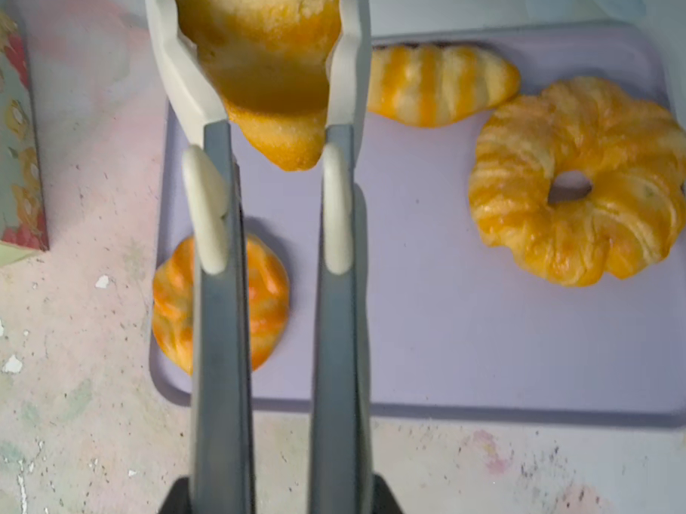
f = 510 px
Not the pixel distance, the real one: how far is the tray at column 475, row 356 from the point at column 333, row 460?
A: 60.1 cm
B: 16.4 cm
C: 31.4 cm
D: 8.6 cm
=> C: 31.4 cm
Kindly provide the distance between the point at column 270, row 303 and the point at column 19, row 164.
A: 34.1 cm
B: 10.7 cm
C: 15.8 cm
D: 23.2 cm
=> D: 23.2 cm
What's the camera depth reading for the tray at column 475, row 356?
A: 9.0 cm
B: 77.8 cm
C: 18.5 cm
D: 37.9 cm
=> D: 37.9 cm
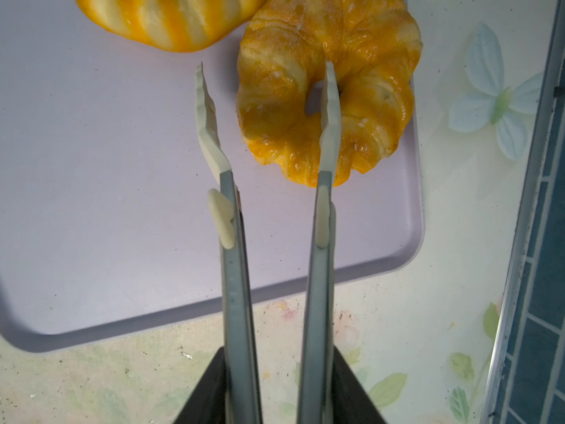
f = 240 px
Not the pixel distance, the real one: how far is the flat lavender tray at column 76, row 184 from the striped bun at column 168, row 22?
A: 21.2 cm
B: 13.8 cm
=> B: 13.8 cm
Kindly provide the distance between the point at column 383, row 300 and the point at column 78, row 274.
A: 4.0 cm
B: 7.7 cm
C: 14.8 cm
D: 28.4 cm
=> D: 28.4 cm
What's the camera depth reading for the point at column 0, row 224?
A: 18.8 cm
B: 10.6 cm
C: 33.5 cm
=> A: 18.8 cm
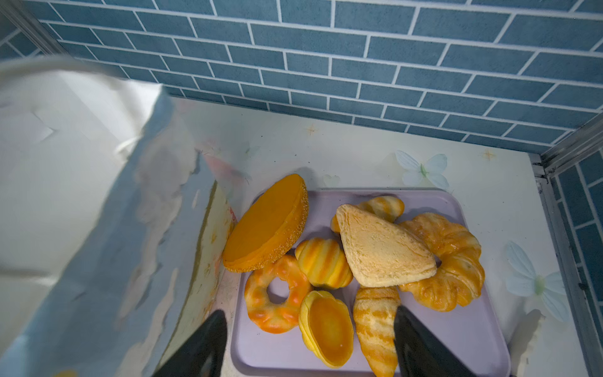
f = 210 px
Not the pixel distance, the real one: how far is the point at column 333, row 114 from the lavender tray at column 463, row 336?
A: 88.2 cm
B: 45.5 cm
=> B: 45.5 cm
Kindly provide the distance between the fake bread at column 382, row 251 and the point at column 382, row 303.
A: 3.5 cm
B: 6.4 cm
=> B: 6.4 cm
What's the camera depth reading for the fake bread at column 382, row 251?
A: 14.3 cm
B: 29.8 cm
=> B: 29.8 cm
